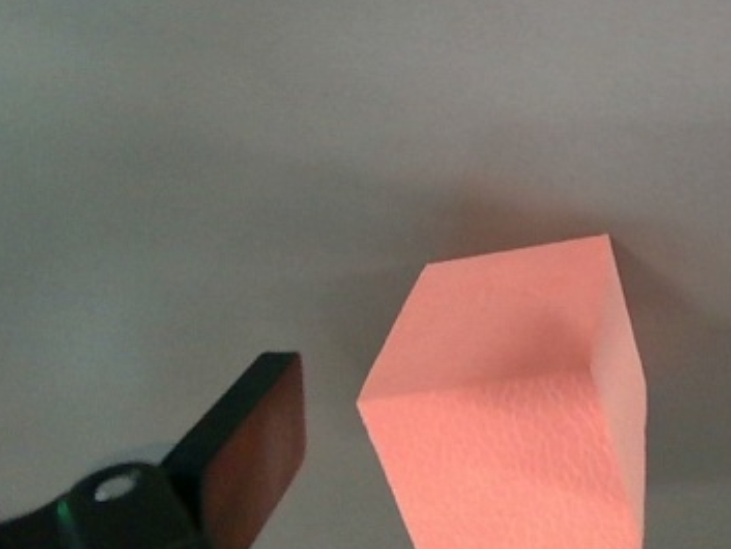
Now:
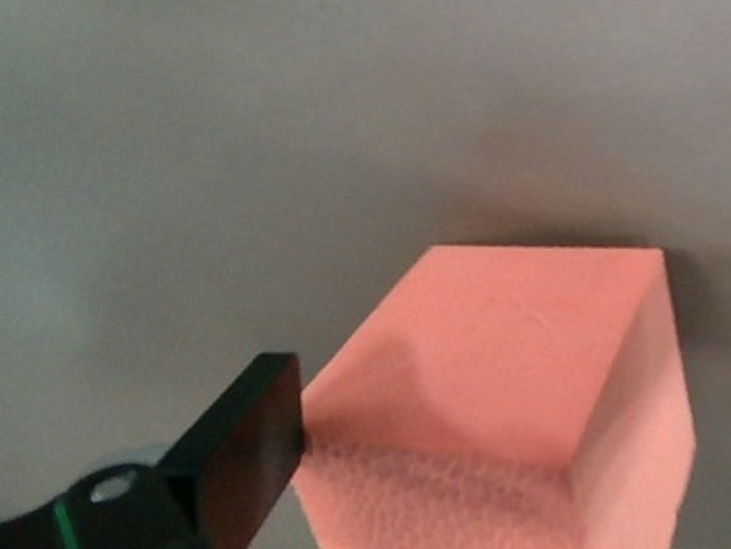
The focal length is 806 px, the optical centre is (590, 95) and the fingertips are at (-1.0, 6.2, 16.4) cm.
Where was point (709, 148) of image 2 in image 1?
[640, 157]
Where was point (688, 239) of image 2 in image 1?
[630, 226]
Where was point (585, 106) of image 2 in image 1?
[541, 134]
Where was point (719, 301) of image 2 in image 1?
[657, 272]
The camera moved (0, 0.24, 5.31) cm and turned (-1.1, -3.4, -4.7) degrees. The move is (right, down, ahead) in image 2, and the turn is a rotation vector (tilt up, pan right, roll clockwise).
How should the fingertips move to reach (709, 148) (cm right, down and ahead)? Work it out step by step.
In image 1: (640, 157)
Lens distortion: small
Corrected for the turn = (640, 157) rotated by (1.1, 3.4, 4.7) degrees = (683, 148)
Parallax in x = 683 − 709 = -26 px
Pixels from centre = 683 − 590 = 93 px
Depth = (focal length × move right − pixels from centre × move ahead) ÷ parallax = (806 × 0 − 93 × 5.31) ÷ (-26) = (0 − 493.83) ÷ (-26) = -493.83 ÷ (-26) = 19.0 cm
Right of the camera = (x − centre x) × depth ÷ focal length = (709 − 590) × 19.0 ÷ 806 = 2.8 cm
Down from the camera = (y − centre y) × depth ÷ focal length = (148 − 95) × 19.0 ÷ 806 = 1.2 cm
From the fingertips = (right, down, depth) − fingertips = (2.8, 1.2, 19.0) − (-1.0, 6.2, 16.4) = (3.8, -5.0, 2.6) cm
Between the fingers? no
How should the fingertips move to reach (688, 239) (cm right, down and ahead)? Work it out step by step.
In image 1: (630, 226)
Lens distortion: small
Corrected for the turn = (630, 226) rotated by (1.1, 3.4, 4.7) degrees = (668, 216)
Parallax in y = 216 − 239 = -23 px
Pixels from centre = 216 − 95 = 121 px
Depth = (focal length × move down − pixels from centre × move ahead) ÷ parallax = (806 × 0.24 − 121 × 5.31) ÷ (-23) = (193.44 − 642.51) ÷ (-23) = -449.07 ÷ (-23) = 19.5 cm
Right of the camera = (x − centre x) × depth ÷ focal length = (688 − 590) × 19.5 ÷ 806 = 2.4 cm
Down from the camera = (y − centre y) × depth ÷ focal length = (239 − 95) × 19.5 ÷ 806 = 3.5 cm
From the fingertips = (right, down, depth) − fingertips = (2.4, 3.5, 19.5) − (-1.0, 6.2, 16.4) = (3.4, -2.7, 3.1) cm
Between the fingers? no
